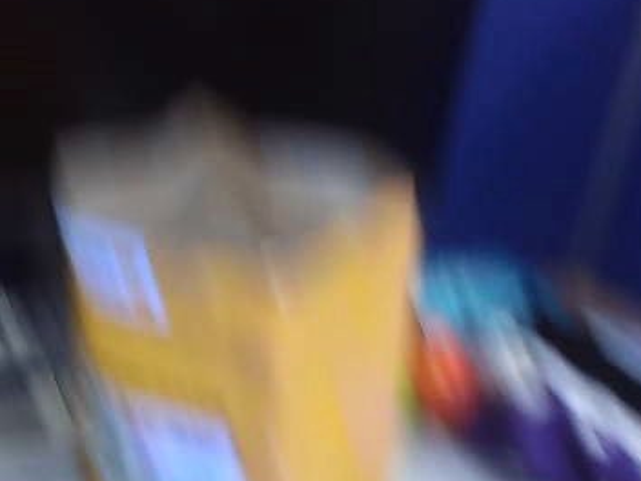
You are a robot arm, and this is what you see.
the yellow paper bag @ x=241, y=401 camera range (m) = 0.327
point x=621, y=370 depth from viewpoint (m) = 0.727
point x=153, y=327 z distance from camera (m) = 0.327
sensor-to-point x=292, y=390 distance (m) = 0.324
